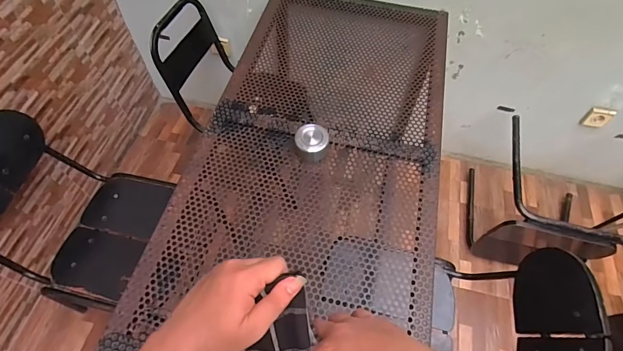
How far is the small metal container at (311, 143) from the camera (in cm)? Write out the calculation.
Edges: (311, 123), (311, 162)
Real span: about 9.2 cm
Span in pixels = 162 - 123 = 39 px
Focal length: about 360 px
Depth = focal length * real span / span in pixels = 360 * 9.2 / 39 = 84.9 cm
